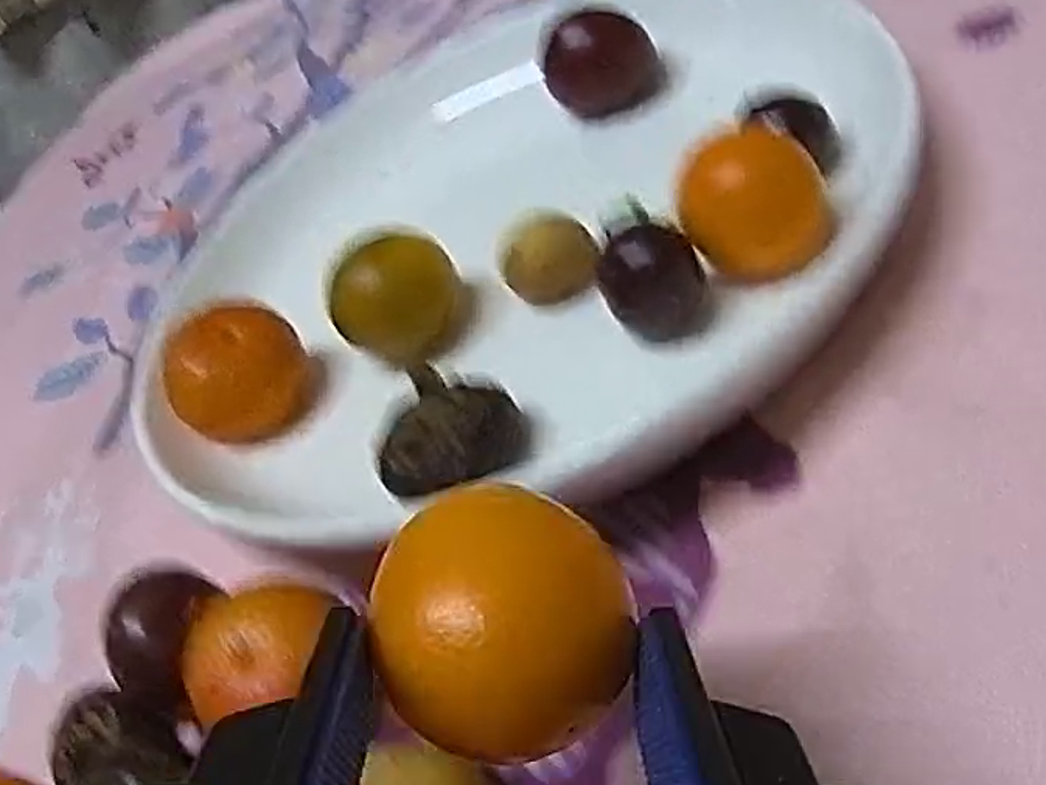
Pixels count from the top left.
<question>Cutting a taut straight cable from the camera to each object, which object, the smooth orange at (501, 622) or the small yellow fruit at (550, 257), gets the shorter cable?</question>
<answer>The smooth orange.</answer>
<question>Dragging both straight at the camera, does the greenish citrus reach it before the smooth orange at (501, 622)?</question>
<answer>No.</answer>
